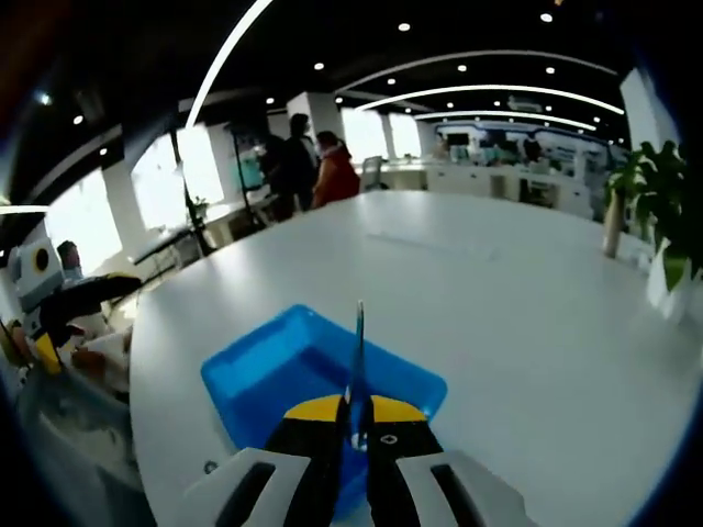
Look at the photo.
Operator: Which is closest to the camera between point (404, 94) and point (177, 411)?
Robot: Point (177, 411)
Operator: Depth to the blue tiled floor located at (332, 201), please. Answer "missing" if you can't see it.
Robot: missing
Operator: Point to a blue container. Answer "missing" if you can't see it.
Robot: (253, 368)
